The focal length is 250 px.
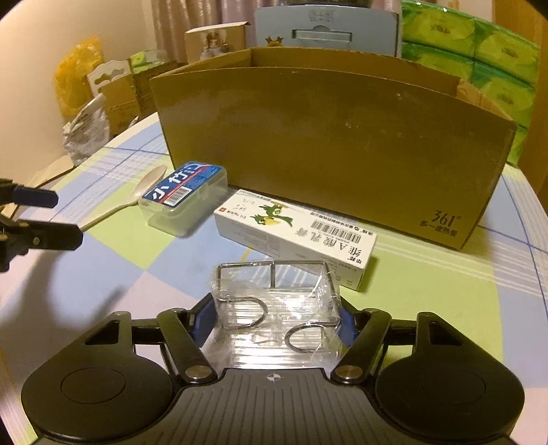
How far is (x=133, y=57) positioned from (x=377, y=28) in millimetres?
1409

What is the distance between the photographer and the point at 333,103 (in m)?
0.16

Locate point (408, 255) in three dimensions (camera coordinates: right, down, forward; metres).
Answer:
(0.114, 0.016, 0.195)

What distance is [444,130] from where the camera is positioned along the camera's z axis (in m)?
0.14

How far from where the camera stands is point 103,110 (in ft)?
2.90

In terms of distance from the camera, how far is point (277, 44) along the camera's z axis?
40.0cm

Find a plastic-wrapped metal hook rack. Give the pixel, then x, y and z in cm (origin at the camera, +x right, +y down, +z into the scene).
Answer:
[277,301], at (0.2, 3.3, 12.7)

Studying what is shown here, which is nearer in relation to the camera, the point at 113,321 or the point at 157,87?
the point at 113,321

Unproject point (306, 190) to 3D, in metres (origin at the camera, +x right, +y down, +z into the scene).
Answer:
(0.030, -0.042, 0.232)

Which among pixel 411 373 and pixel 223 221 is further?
pixel 223 221

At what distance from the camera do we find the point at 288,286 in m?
0.13

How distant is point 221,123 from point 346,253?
0.16 meters

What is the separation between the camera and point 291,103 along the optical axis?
0.18 m

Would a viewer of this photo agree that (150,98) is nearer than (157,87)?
No

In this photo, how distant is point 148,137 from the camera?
0.41m

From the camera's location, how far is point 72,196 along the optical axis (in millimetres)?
296

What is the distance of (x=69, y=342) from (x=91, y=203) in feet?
0.66

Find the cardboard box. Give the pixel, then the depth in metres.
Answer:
[336,151], 0.189 metres

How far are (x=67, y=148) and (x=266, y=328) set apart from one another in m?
1.24
